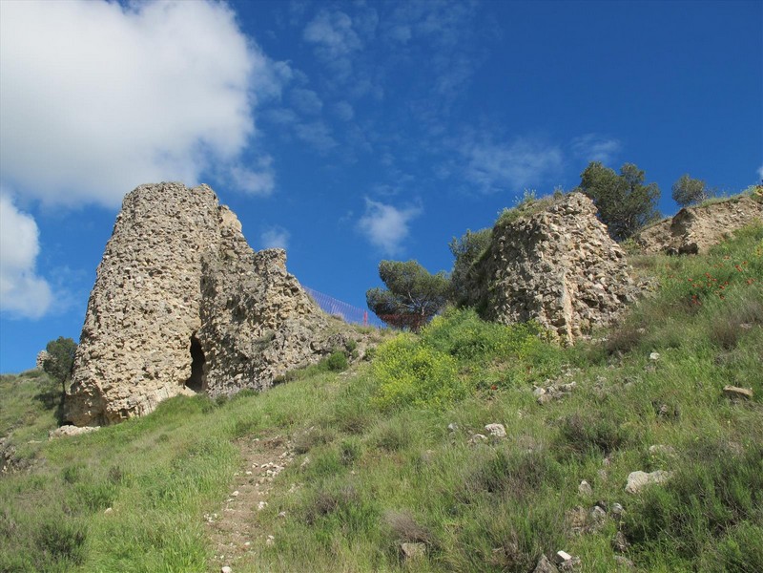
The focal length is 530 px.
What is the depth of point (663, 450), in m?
4.926
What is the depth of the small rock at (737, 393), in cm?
561.5
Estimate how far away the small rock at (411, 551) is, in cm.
464.5
